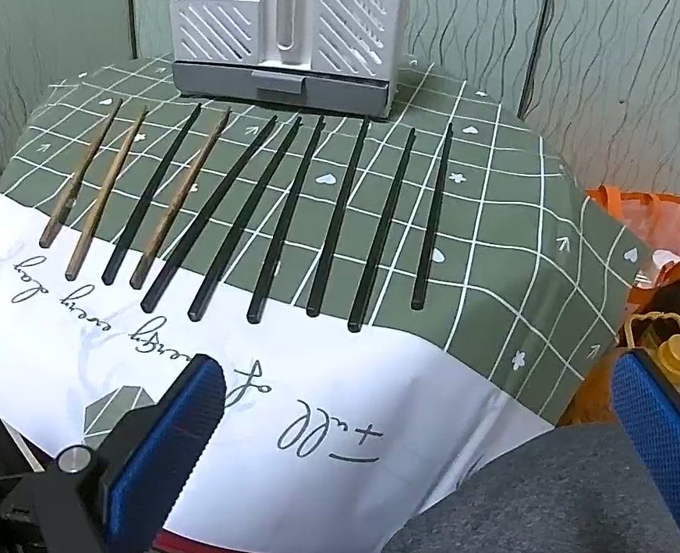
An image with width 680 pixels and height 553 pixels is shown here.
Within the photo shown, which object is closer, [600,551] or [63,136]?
[600,551]

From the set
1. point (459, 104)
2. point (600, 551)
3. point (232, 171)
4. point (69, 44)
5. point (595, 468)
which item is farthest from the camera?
point (69, 44)

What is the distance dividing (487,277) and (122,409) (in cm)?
23.5

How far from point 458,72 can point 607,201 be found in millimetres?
349

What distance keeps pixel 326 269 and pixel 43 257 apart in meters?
0.205

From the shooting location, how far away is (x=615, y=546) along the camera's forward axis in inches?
6.27

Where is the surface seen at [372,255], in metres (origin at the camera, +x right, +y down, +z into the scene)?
(0.021, -0.014, 0.315)

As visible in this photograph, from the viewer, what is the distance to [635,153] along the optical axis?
729 millimetres

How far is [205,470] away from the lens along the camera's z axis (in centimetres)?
21.6

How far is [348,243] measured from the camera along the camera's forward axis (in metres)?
0.325

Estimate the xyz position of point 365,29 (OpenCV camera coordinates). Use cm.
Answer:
(1.7, -22.4, 39.5)

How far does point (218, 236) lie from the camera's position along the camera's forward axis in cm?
32.5

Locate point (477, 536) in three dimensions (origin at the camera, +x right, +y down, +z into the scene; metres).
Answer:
(0.058, 0.122, 0.192)

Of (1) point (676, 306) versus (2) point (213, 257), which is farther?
(1) point (676, 306)

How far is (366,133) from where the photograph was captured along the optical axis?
42.9 centimetres

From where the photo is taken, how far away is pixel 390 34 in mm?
393

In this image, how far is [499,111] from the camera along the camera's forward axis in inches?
19.22

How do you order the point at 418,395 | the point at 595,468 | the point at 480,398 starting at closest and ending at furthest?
the point at 595,468
the point at 418,395
the point at 480,398

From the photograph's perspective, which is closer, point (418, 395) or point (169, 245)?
point (418, 395)

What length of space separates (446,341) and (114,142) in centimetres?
35.0

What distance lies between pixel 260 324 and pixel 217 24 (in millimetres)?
319

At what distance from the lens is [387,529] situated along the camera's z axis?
0.915ft

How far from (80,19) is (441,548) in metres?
1.092
